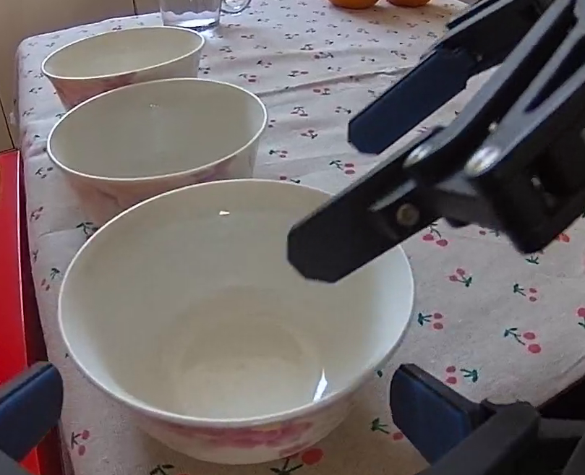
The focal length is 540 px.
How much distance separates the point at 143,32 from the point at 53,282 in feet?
0.73

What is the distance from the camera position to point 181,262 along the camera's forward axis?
19.7 cm

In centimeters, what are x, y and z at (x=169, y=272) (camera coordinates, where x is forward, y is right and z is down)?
(19.4, -4.5, 1.3)

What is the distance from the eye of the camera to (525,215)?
84 millimetres

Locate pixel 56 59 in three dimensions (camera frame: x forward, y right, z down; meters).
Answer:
(0.333, -0.160, -0.125)

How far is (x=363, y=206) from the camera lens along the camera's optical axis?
121 mm

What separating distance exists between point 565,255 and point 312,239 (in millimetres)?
191

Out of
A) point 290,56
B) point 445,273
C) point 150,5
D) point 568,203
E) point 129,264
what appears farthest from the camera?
point 150,5

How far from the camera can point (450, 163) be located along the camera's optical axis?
0.340 ft

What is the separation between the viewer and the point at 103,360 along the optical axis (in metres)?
0.15

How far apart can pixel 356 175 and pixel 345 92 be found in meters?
0.12

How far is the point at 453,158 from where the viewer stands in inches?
4.06

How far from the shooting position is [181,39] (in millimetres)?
365

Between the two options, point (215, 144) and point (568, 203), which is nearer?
point (568, 203)

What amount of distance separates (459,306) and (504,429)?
151 mm

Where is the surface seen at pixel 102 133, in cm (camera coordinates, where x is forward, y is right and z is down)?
(27.3, -10.1, -5.6)

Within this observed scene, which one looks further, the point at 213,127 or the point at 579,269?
the point at 213,127

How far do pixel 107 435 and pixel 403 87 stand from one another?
0.17m

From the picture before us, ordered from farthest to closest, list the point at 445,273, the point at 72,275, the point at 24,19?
the point at 24,19
the point at 445,273
the point at 72,275

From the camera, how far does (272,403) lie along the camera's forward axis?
0.18 metres

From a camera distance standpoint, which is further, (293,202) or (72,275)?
(293,202)

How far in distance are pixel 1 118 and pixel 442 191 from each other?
1320 mm

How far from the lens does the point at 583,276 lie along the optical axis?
0.24 m
